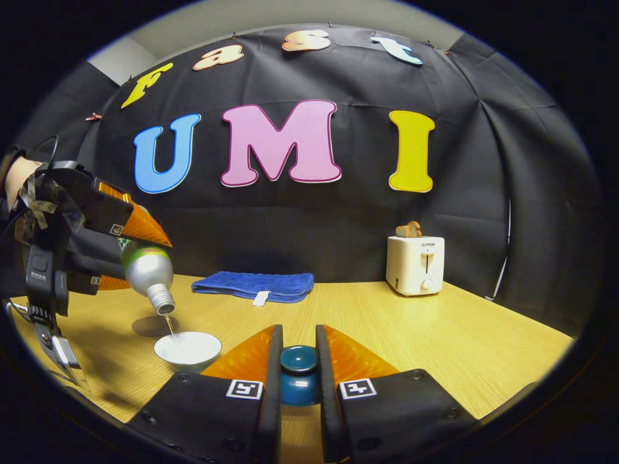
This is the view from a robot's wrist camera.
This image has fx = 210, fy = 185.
> How far does the camera sit from the spot at pixel column 158, row 362 (centimetres)? No need to be exact. Write numbers in words.
Seventeen centimetres.
> Give me the direct distance from the spot at pixel column 433, row 260 to the spot at pixel column 276, row 280. Report lengths in centimetres. No need to be exact. Write numbers in words.
Forty-six centimetres.
> Judging from the image, how far is the spot at pixel column 325, row 355 from the spot at pixel column 218, row 302 (centimetres)? No need to be exact. Write numbers in words.
Forty-six centimetres.
